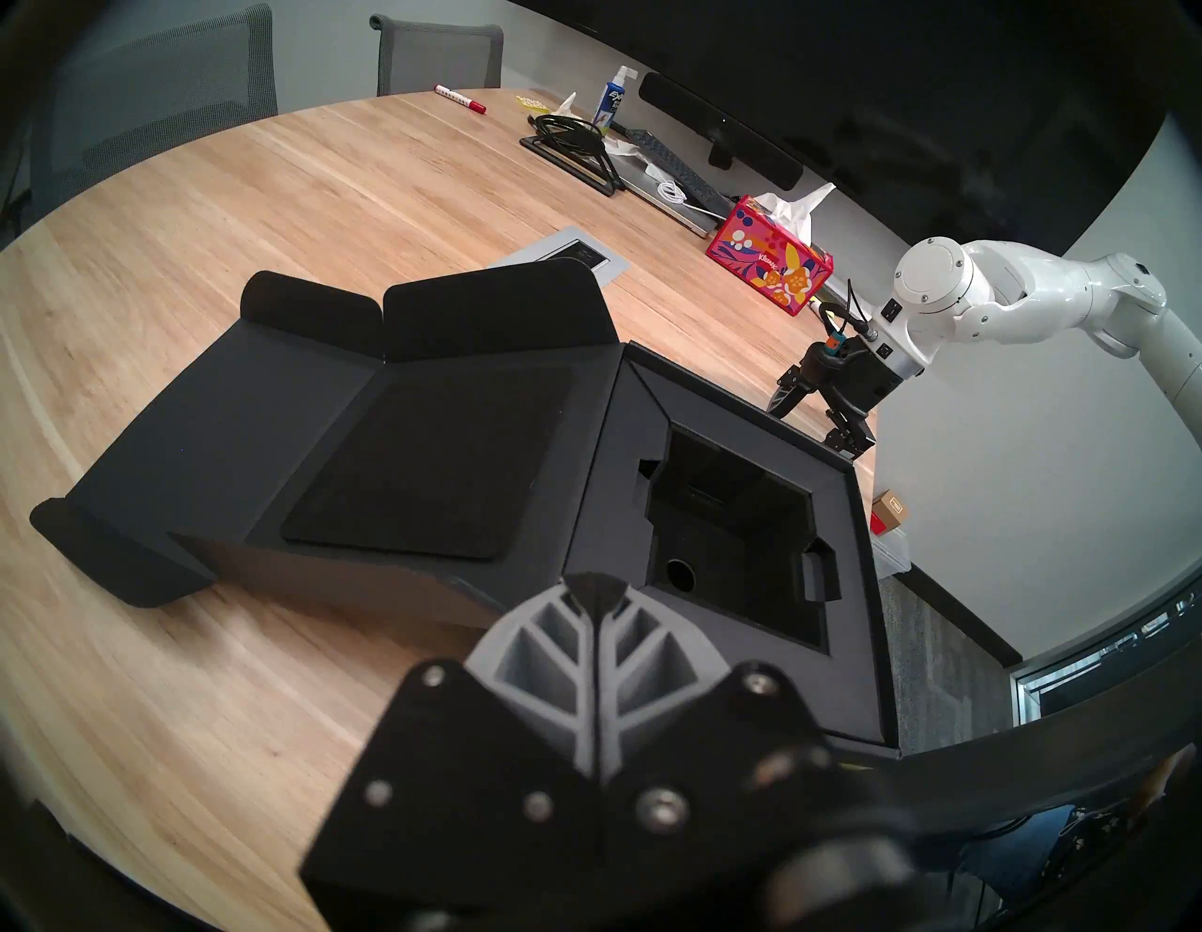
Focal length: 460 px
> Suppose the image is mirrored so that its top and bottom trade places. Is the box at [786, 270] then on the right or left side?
right
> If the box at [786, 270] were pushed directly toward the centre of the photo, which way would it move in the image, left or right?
left
